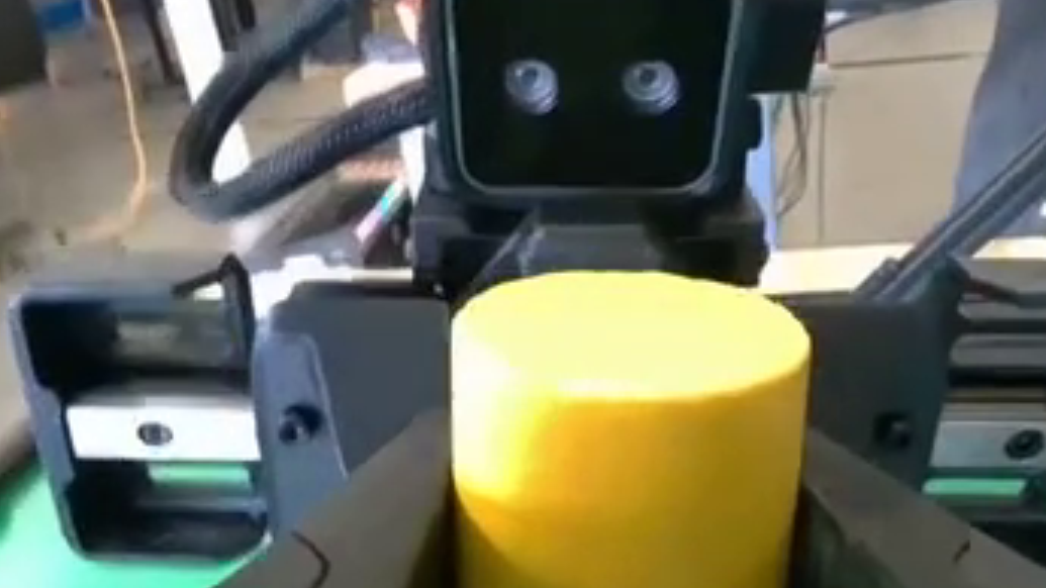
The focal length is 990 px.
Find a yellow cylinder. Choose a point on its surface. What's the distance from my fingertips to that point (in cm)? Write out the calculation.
Where the fingertips would meet: pixel (607, 461), depth ≈ 11.0 cm
Yellow cylinder: pixel (626, 413), depth ≈ 7.3 cm
Forward = object depth − fingertip depth = 7.3 − 11.0 = -3.7 cm
Right of the fingertips ≈ -0.2 cm
Down from the fingertips ≈ -1.0 cm
Straight-line distance = √(forward² + right² + down²) = √((-3.7)² + (-0.2)² + (-1.0)²) = 3.8 cm
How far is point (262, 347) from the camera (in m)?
0.14
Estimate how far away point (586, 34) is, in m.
0.14
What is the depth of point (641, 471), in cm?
7.4
